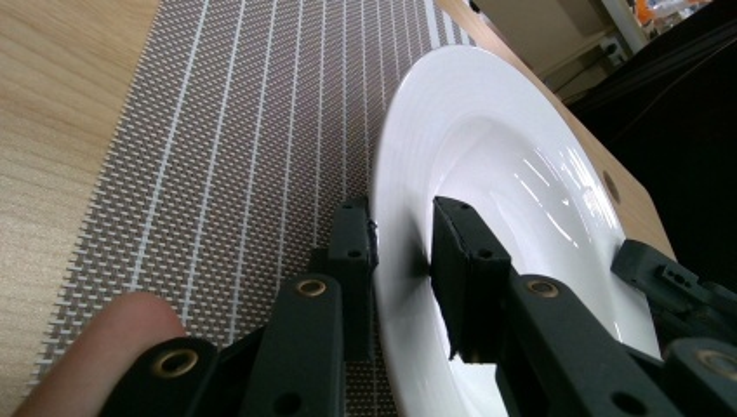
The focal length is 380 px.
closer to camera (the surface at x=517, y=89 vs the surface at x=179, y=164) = surface at x=179, y=164
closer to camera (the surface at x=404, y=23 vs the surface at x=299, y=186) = surface at x=299, y=186
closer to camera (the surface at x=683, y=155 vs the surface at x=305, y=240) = surface at x=305, y=240
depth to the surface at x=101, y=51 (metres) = 0.105
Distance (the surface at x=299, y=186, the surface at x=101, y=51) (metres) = 0.069
